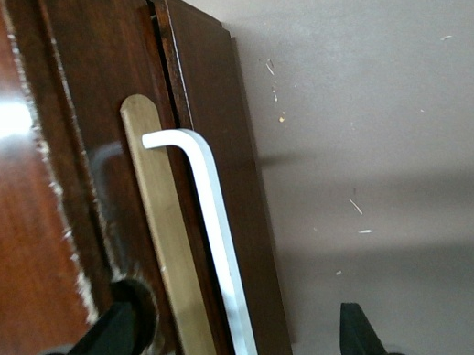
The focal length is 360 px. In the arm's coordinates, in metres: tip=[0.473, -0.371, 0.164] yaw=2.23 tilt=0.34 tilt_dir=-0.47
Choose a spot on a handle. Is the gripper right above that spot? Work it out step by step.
Handle: pixel (224, 257)
Spot straight below the gripper: (304, 204)
Error right in the picture ≈ -0.012 m
Error up in the picture ≈ 0.019 m (measured parallel to the ground, though from here the point appears below the landing spot)
Picture right, in the arm's axes = (cos(yaw), sin(yaw)) = (cos(2.23), sin(2.23)) = (-0.612, 0.790)
Picture up, in the arm's axes = (-sin(yaw), cos(yaw)) = (-0.790, -0.612)
Move = error right · picture right + error up · picture up = -0.012 · (-0.612, 0.790) + 0.019 · (-0.790, -0.612) = (-0.008, -0.021) m
Goal = tip + move = (0.473, -0.371) + (-0.008, -0.021) = (0.465, -0.392) m
Distance to move = √((-0.008)² + (-0.021)²) = 0.022 m
Lined up (within 0.02 m)? 0.022 ≥ 0.02, so no
